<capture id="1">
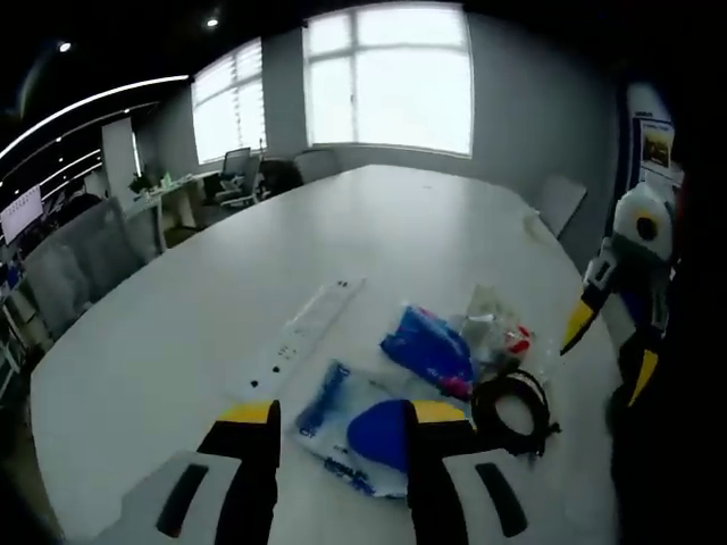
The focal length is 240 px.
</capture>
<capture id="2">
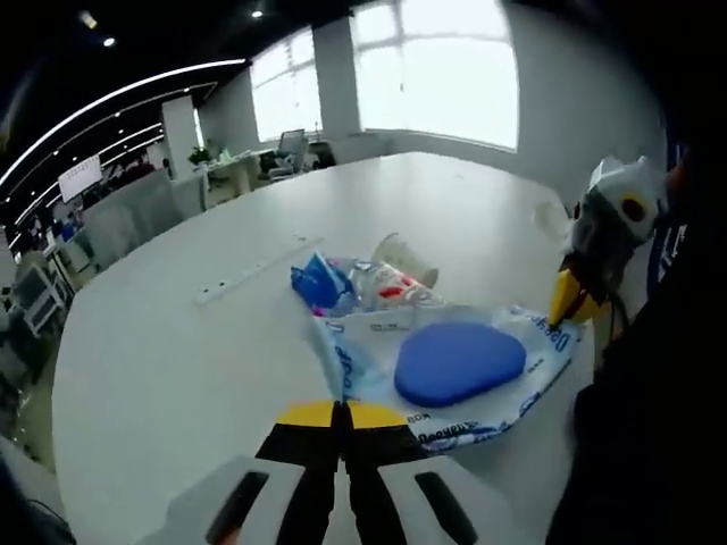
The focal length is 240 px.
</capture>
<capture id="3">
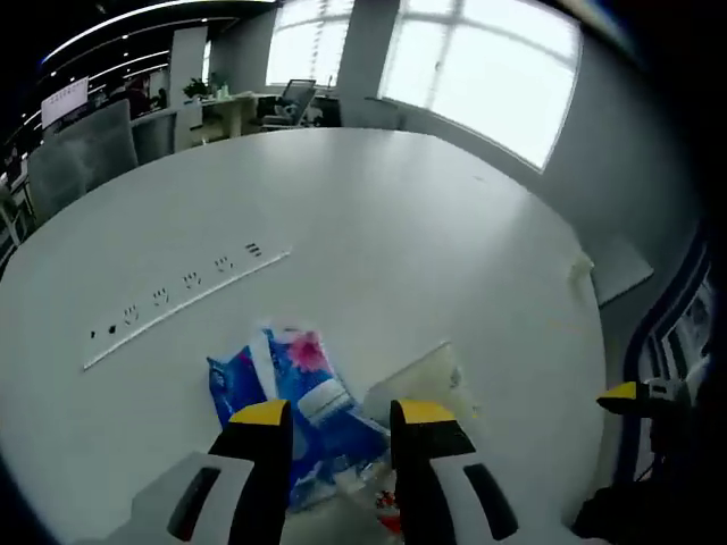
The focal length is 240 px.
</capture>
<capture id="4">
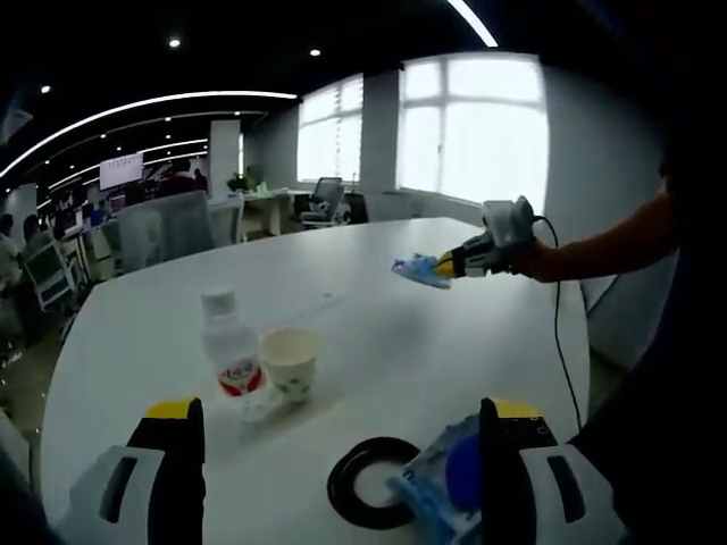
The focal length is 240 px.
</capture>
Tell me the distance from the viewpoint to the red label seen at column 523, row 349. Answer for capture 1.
approx. 240 millimeters
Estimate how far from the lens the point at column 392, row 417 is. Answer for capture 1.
approx. 227 millimeters
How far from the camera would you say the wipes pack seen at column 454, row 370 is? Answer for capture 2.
approx. 135 millimeters
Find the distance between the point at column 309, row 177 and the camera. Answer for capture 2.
approx. 903 millimeters
